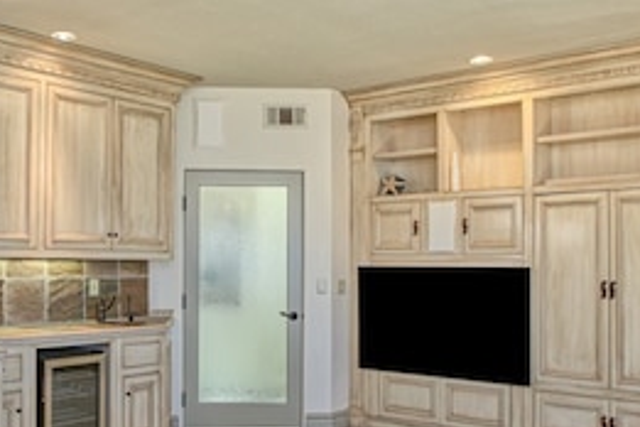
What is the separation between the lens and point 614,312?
464 centimetres

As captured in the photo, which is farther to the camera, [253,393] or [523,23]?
[253,393]

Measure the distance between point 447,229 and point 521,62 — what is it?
121 cm

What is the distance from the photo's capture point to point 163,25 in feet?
13.3

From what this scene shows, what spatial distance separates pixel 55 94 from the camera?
14.2 ft

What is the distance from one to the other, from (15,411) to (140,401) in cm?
87

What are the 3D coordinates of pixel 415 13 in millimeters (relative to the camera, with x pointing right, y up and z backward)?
(488, 1048, -3988)

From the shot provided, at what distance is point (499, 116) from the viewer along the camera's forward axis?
5.46m

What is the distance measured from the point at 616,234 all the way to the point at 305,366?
7.48 feet

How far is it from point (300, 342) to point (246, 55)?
2106 millimetres

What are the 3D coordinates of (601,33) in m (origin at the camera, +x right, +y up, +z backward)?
(1.60, 1.03, -4.43)

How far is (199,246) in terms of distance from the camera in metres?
5.40

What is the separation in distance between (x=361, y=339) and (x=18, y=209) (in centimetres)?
268

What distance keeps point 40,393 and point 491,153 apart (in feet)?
11.4

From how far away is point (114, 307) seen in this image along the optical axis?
4.98m

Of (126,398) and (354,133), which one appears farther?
(354,133)

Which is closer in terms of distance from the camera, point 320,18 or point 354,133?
point 320,18

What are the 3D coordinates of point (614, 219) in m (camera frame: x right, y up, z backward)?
(1.78, -0.05, -4.67)

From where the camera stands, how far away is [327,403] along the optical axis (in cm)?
540

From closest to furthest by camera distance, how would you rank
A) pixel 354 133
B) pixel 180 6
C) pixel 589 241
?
pixel 180 6
pixel 589 241
pixel 354 133

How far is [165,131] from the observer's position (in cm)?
503

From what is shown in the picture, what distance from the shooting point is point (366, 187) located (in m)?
5.65

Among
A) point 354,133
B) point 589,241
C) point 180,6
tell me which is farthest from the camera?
point 354,133
